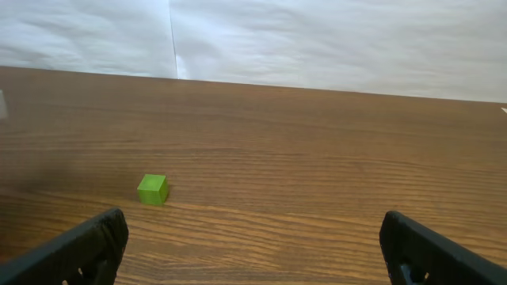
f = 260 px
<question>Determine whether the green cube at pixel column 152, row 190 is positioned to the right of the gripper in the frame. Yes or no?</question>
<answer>No</answer>
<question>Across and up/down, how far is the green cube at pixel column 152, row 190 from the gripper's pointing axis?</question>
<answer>Move 4.8 inches left and 4.8 inches down.</answer>
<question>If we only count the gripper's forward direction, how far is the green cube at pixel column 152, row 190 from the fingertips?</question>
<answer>That'd be 6.8 inches.</answer>
